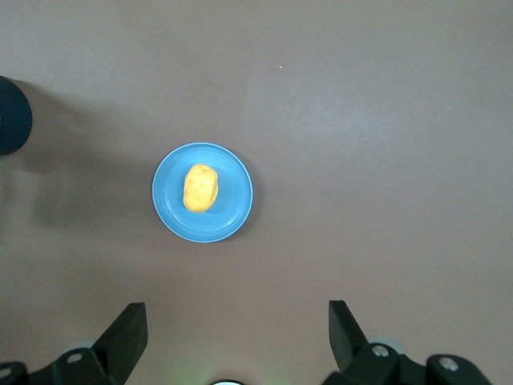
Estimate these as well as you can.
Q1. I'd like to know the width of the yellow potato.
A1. 62 millimeters

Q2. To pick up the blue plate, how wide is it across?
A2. 196 millimeters

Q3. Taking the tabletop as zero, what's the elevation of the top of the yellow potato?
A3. 60 millimeters

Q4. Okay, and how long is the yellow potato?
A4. 89 millimeters

